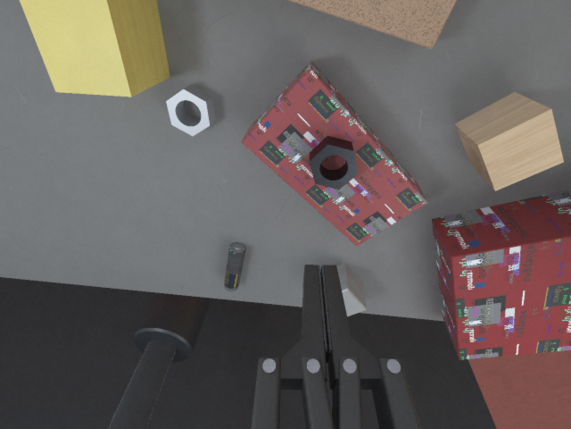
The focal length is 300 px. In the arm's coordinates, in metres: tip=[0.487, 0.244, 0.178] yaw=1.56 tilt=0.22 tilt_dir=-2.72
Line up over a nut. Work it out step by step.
Nut: pixel (336, 174)
Going straight down, the gripper lands at: (319, 174)
Gap right in the picture ≈ 0.014 m
Gap up in the picture ≈ -0.003 m
Picture right, in the arm's axes = (cos(yaw), sin(yaw)) = (cos(1.56), sin(1.56)) = (0.011, 1.000)
Picture up, in the arm's axes = (-sin(yaw), cos(yaw)) = (-1.000, 0.011)
Move = gap right · picture right + gap up · picture up = 0.014 · (0.011, 1.000) + (-0.003) · (-1.000, 0.011) = (0.003, 0.014) m
Target = tip + move = (0.487, 0.244) + (0.003, 0.014) = (0.490, 0.258) m
Distance to move = √(0.003² + 0.014²) = 0.014 m
Lined up before the move (within 0.02 m)? 0.014 < 0.02, so yes
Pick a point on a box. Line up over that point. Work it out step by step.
Box: pixel (306, 130)
Going straight down, the gripper lands at: (319, 174)
Gap right in the picture ≈ -0.011 m
Gap up in the picture ≈ 0.027 m
Picture right, in the arm's axes = (cos(yaw), sin(yaw)) = (cos(1.56), sin(1.56)) = (0.011, 1.000)
Picture up, in the arm's axes = (-sin(yaw), cos(yaw)) = (-1.000, 0.011)
Move = gap right · picture right + gap up · picture up = -0.011 · (0.011, 1.000) + 0.027 · (-1.000, 0.011) = (-0.027, -0.011) m
Target = tip + move = (0.487, 0.244) + (-0.027, -0.011) = (0.460, 0.233) m
Distance to move = √((-0.027)² + (-0.011)²) = 0.029 m
Lined up before the move (within 0.02 m)? 0.029 ≥ 0.02, so no
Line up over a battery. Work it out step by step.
Battery: pixel (234, 266)
Going straight down, the gripper lands at: (319, 174)
Gap right in the picture ≈ -0.085 m
Gap up in the picture ≈ -0.137 m
Picture right, in the arm's axes = (cos(yaw), sin(yaw)) = (cos(1.56), sin(1.56)) = (0.011, 1.000)
Picture up, in the arm's axes = (-sin(yaw), cos(yaw)) = (-1.000, 0.011)
Move = gap right · picture right + gap up · picture up = -0.085 · (0.011, 1.000) + (-0.137) · (-1.000, 0.011) = (0.136, -0.087) m
Target = tip + move = (0.487, 0.244) + (0.136, -0.087) = (0.623, 0.157) m
Distance to move = √(0.136² + (-0.087)²) = 0.161 m
Lined up before the move (within 0.02 m)? 0.161 ≥ 0.02, so no
